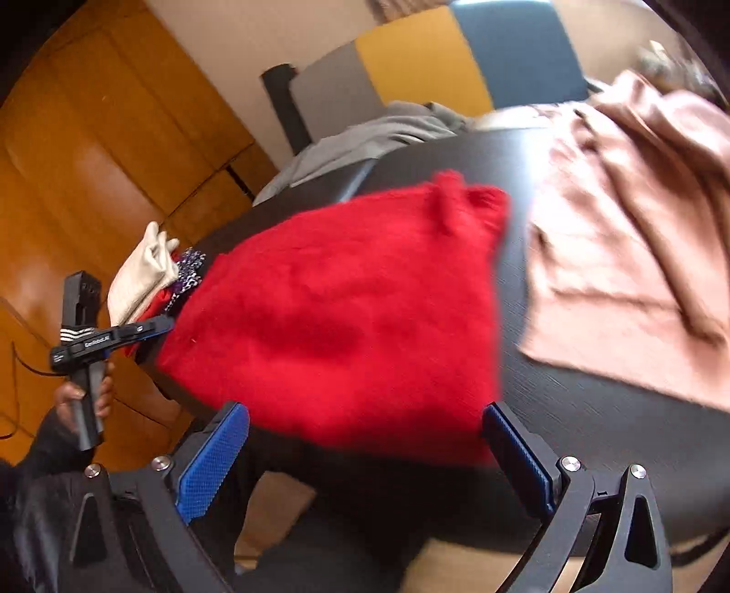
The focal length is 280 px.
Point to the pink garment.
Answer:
[629, 236]

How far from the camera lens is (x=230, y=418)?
96mm

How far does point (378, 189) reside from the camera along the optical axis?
38.6cm

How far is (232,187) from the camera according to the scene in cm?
124.4

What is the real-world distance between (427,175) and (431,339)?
29.0 cm

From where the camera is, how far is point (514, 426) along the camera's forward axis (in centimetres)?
8.7

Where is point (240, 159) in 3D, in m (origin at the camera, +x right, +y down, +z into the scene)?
(-0.682, -0.891, 1.274)

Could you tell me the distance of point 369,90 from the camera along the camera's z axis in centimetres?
78.2

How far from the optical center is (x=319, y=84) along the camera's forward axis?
2.737 ft

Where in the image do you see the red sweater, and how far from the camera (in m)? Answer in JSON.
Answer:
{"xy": [337, 320], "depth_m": 0.195}

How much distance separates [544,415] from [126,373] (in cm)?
132.2

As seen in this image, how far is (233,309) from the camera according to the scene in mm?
276

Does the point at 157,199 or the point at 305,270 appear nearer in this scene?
the point at 305,270

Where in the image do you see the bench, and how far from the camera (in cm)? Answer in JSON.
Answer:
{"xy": [594, 410], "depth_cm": 10.9}

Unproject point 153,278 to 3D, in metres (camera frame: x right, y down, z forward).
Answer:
(-0.457, -0.091, 0.484)

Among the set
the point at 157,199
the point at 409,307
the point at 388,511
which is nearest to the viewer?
the point at 388,511

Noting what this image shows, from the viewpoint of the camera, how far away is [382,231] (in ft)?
0.763

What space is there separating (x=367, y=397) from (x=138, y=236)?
50.53 inches

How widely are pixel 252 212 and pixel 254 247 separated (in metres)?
0.445

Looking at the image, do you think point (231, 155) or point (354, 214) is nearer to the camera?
point (354, 214)
